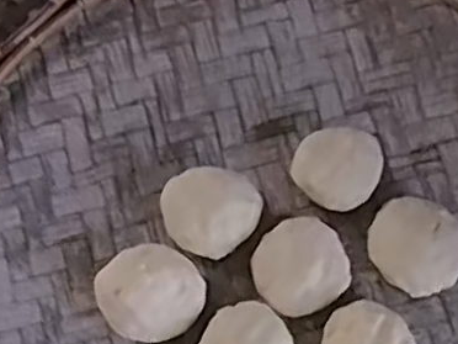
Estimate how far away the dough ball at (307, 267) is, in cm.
75.7
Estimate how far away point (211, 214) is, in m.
0.746
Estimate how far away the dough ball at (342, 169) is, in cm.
78.5
